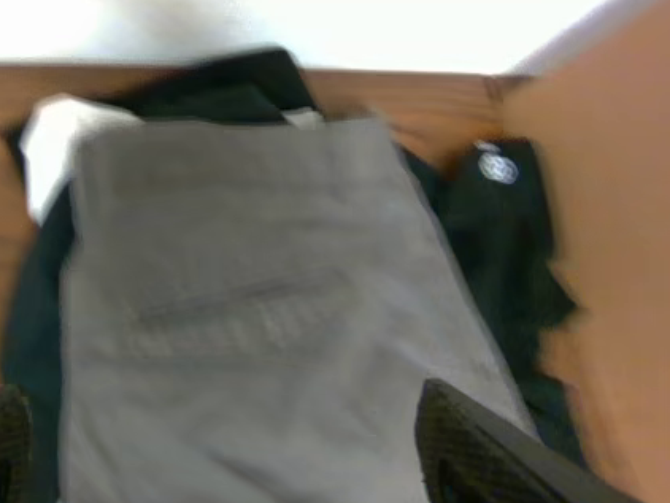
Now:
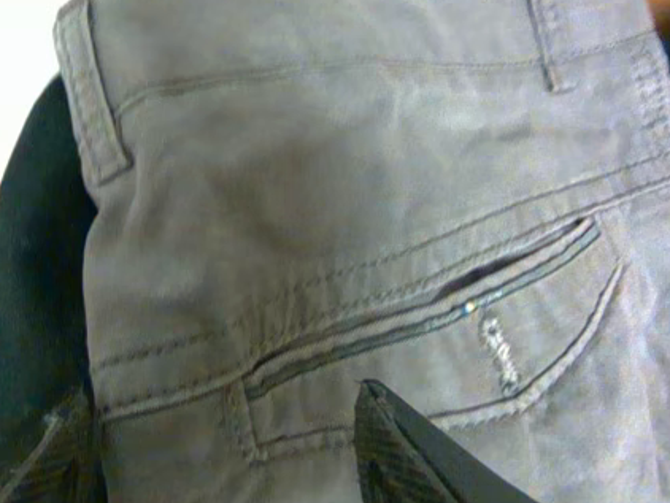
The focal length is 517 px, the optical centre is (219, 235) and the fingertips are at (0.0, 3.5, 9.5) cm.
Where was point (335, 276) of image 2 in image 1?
[188, 285]
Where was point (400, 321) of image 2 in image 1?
[220, 308]
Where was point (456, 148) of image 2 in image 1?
[273, 227]
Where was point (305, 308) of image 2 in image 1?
[169, 298]
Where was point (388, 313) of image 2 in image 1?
[214, 304]
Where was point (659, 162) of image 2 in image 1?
[397, 246]
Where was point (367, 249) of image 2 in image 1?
[207, 273]
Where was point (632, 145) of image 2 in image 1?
[380, 234]
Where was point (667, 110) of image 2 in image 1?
[405, 217]
